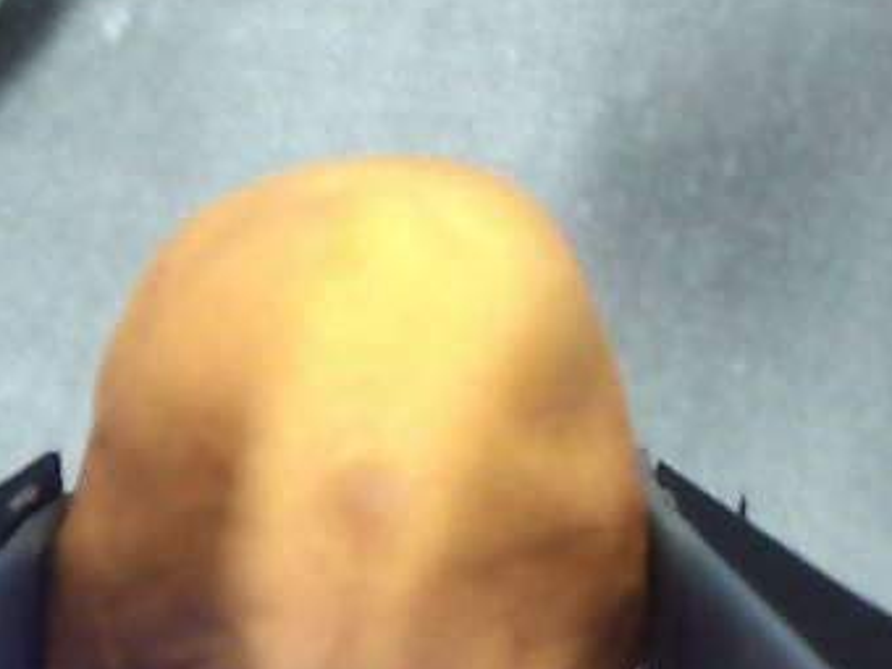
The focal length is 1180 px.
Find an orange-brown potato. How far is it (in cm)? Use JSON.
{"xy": [339, 499], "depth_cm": 9.4}
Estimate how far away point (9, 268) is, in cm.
32.3
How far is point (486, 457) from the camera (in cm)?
9.9
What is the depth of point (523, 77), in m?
0.309
